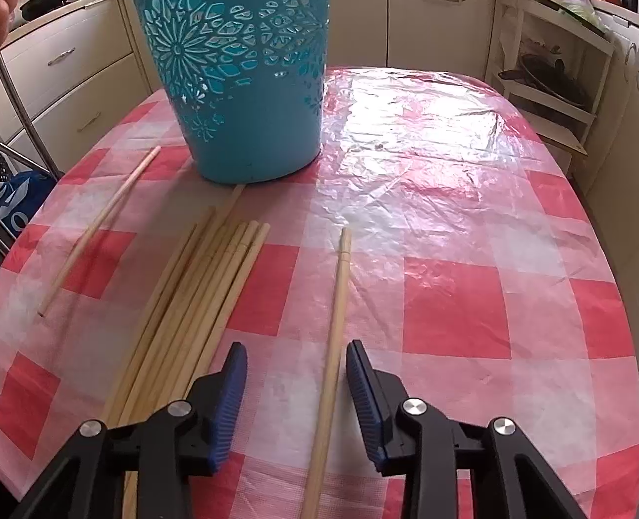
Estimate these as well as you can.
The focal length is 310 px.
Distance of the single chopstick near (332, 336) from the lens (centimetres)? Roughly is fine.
13 centimetres
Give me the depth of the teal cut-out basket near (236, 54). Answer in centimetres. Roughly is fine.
12 centimetres
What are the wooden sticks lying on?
The wooden sticks are lying on a red and white checked tablecloth.
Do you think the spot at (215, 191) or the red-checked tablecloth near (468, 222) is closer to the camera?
the red-checked tablecloth near (468, 222)
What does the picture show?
Two black gripper jaws reach over thin wooden sticks and a teal patterned container on a table with a checked cloth, in what looks like a kitchen.
